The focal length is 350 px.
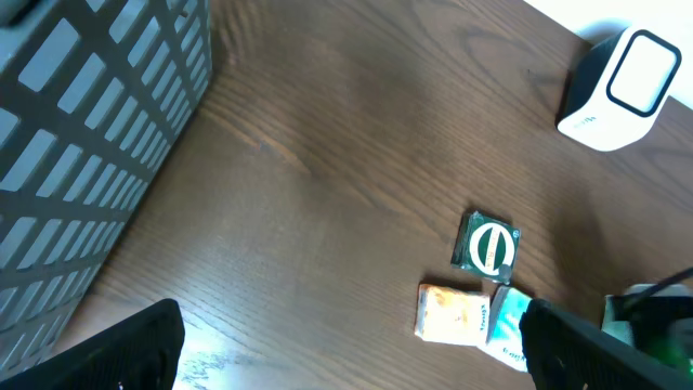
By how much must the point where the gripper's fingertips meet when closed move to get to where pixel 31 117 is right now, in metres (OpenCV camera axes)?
(-0.124, -0.064, 0.041)

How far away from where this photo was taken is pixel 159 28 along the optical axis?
0.653 ft

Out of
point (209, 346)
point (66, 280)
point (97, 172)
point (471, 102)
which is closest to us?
point (97, 172)

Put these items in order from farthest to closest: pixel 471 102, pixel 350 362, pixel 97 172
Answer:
pixel 471 102 > pixel 350 362 > pixel 97 172

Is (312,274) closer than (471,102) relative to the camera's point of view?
Yes

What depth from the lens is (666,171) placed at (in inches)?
19.20

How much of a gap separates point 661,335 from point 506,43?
1.175ft

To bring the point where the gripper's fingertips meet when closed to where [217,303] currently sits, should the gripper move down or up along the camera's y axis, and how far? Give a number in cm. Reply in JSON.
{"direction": "down", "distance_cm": 6.9}

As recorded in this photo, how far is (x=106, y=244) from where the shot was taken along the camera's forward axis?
0.947 ft

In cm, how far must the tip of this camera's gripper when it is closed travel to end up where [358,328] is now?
28.5

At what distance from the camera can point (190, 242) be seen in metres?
0.335

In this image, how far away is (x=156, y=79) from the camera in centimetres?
22.6

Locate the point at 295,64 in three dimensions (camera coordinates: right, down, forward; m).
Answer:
(-0.060, -0.144, 0.384)

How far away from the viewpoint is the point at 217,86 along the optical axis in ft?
1.186

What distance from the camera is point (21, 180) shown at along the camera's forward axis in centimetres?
14.9

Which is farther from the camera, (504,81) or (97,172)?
(504,81)

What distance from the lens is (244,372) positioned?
13.01 inches

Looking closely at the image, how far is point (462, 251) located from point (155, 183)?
1.051ft

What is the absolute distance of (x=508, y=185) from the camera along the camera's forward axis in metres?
0.425

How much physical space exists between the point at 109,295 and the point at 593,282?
53.5cm

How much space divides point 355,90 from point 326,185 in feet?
0.377

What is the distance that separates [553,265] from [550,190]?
0.094m

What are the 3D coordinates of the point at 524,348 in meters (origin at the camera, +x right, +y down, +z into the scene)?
(0.046, 0.040, 0.092)

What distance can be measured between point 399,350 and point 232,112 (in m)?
0.302

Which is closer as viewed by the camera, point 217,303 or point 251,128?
point 217,303

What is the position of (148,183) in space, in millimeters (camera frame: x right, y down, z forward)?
(-182, -11, 316)

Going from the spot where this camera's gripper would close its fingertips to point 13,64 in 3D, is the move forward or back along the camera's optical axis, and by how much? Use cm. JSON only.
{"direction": "forward", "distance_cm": 2.2}
